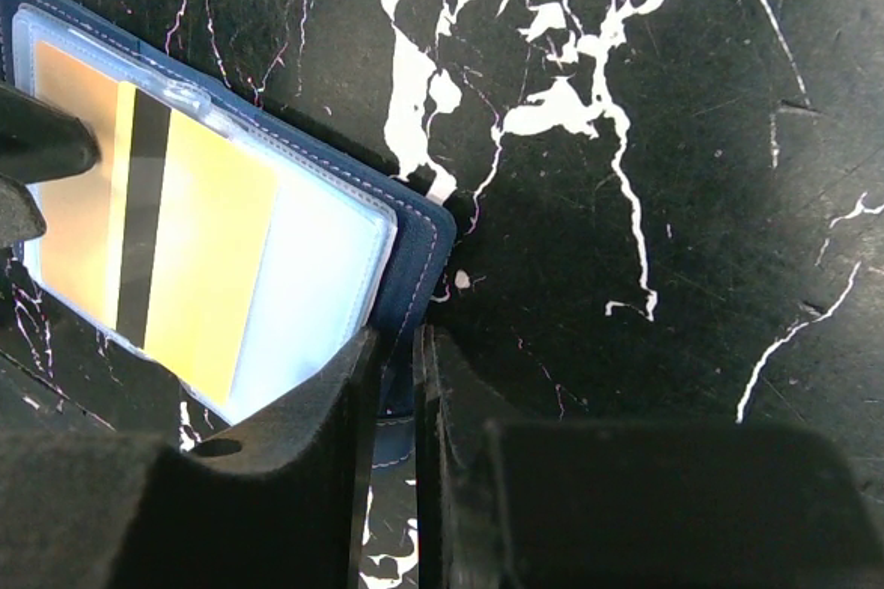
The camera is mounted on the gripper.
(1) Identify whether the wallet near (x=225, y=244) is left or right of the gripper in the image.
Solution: Left
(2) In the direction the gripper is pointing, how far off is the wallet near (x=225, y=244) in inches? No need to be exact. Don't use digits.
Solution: One inch
